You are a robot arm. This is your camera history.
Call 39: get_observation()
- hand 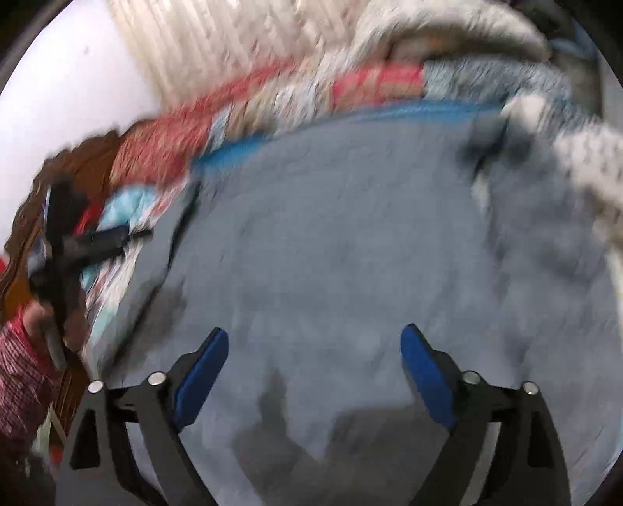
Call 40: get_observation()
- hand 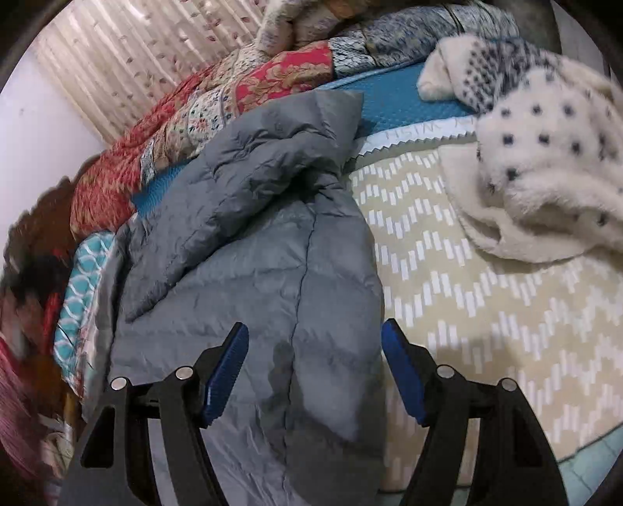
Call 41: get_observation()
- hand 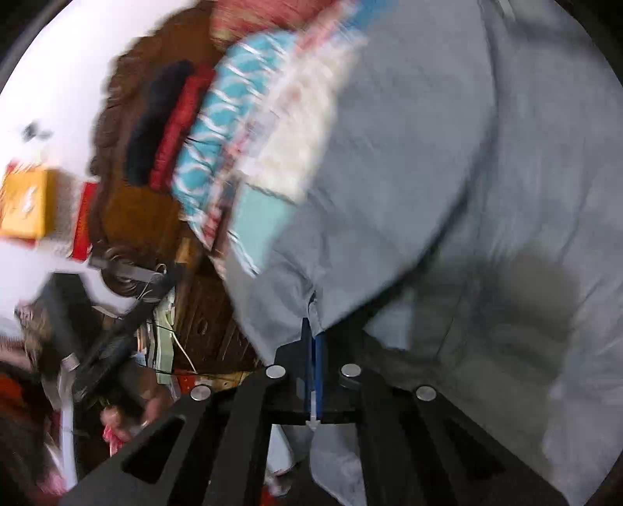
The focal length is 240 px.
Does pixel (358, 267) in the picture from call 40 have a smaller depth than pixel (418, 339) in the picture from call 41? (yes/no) no
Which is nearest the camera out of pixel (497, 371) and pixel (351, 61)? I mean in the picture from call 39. pixel (497, 371)
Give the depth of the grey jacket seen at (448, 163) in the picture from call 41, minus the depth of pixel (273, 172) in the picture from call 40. -0.088 m
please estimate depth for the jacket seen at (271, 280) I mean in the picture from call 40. approx. 0.173 m
